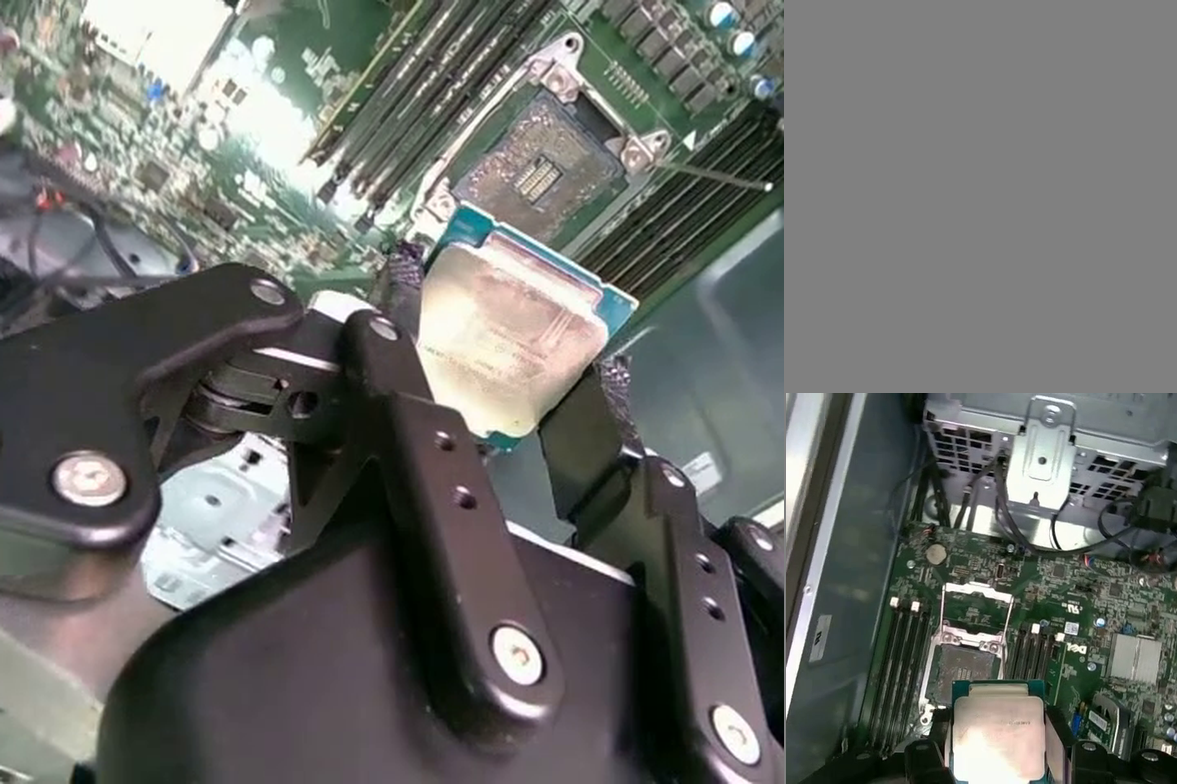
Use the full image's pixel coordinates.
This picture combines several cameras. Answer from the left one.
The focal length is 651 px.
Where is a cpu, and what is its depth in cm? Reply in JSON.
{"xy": [515, 329], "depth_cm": 14.1}
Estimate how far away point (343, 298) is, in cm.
12.4
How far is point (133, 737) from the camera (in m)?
0.05
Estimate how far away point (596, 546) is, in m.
0.12
